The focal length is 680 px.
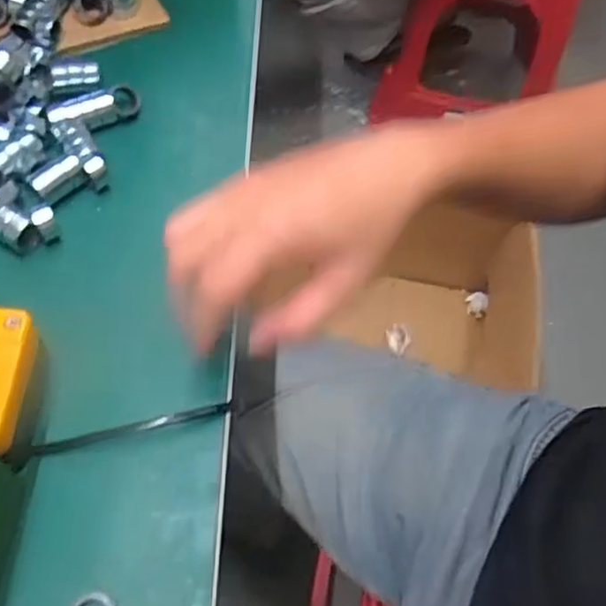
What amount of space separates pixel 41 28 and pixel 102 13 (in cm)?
5.2

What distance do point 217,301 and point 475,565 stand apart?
30.0 centimetres

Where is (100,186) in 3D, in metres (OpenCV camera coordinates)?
(-0.132, -0.076, 0.440)

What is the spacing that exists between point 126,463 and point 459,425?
10.92 inches

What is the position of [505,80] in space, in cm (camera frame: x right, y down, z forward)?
(46.6, -51.1, 154.1)

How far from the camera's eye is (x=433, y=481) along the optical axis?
51.8cm

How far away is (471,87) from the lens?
154.0cm

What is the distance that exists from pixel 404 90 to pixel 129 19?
3.040ft

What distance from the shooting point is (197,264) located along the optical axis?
0.31 metres

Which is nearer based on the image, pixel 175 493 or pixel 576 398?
pixel 175 493

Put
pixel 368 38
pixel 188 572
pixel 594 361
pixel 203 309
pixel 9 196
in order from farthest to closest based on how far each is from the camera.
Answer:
1. pixel 368 38
2. pixel 594 361
3. pixel 9 196
4. pixel 188 572
5. pixel 203 309

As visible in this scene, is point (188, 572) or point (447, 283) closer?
point (188, 572)

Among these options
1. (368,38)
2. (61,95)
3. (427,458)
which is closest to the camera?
(61,95)

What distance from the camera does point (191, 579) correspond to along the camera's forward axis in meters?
0.34

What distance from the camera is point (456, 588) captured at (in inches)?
18.99

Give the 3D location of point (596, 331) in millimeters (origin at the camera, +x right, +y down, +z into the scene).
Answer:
(492, 47, 1151)

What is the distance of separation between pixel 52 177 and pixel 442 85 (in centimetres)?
130.0

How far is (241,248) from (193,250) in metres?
0.02

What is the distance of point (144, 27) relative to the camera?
0.51m

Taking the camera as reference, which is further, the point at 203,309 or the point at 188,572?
the point at 188,572

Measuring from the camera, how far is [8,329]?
12.99 inches

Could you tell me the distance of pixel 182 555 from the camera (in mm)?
345

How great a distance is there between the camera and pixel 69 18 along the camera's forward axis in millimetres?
502
